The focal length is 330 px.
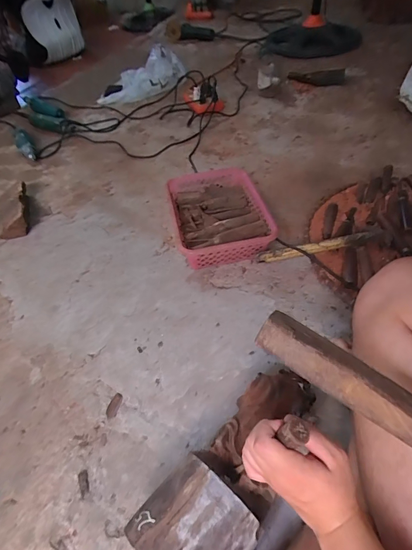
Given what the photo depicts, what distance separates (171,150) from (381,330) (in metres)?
0.895

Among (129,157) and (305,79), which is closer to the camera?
(129,157)

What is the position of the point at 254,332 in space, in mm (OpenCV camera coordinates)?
(95, 112, 647)

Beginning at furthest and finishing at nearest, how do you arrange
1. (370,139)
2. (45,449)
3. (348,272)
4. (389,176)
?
1. (370,139)
2. (389,176)
3. (348,272)
4. (45,449)

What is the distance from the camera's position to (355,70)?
1259 millimetres

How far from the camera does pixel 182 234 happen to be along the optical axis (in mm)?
799

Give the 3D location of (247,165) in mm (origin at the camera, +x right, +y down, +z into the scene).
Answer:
(128, -340, 1021)

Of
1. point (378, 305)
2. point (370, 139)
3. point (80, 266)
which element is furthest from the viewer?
point (370, 139)

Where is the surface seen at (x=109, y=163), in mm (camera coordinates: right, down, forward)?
(-307, -353, 1044)

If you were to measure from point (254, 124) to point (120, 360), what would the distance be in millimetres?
922

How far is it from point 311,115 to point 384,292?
0.948 meters

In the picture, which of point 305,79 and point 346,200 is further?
point 305,79

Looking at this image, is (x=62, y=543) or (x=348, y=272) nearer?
(x=62, y=543)

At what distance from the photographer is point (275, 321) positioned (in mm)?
328

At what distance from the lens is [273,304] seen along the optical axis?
69.6cm

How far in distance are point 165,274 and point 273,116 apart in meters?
0.766

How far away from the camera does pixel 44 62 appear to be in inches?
62.02

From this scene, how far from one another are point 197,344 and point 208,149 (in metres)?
0.708

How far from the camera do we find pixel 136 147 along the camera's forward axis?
111.3cm

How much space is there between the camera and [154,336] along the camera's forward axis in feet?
2.162

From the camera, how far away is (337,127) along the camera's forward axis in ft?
3.594

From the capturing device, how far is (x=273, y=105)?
1218 mm

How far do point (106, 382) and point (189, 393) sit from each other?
156mm
